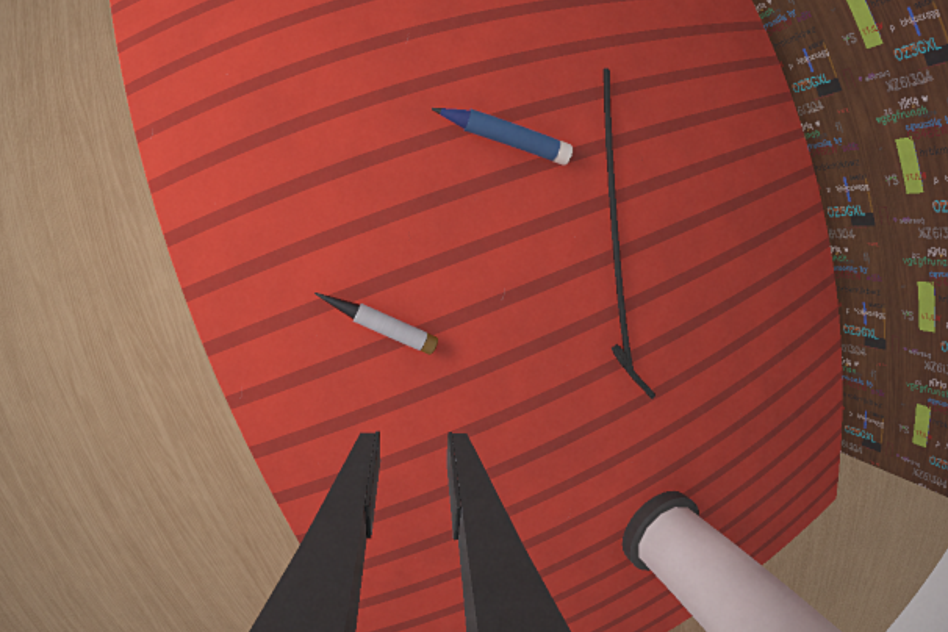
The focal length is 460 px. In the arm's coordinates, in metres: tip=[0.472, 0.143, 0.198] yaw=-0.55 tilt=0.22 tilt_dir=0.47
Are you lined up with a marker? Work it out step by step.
Marker: at (384, 324)
Going straight down, the gripper lands at: (381, 334)
Error right in the picture ≈ 0.002 m
Error up in the picture ≈ 0.010 m
Picture right, in the arm's axes = (cos(yaw), sin(yaw)) = (cos(-0.55), sin(-0.55)) = (0.853, -0.523)
Picture up, in the arm's axes = (-sin(yaw), cos(yaw)) = (0.523, 0.853)
Move = error right × picture right + error up × picture up = 0.002 × (0.853, -0.523) + 0.010 × (0.523, 0.853) = (0.007, 0.007) m
Target = tip + move = (0.472, 0.143) + (0.007, 0.007) = (0.479, 0.150) m
Distance to move = √(0.007² + 0.007²) = 0.010 m
Lined up (within 0.02 m)? 0.010 < 0.02, so yes
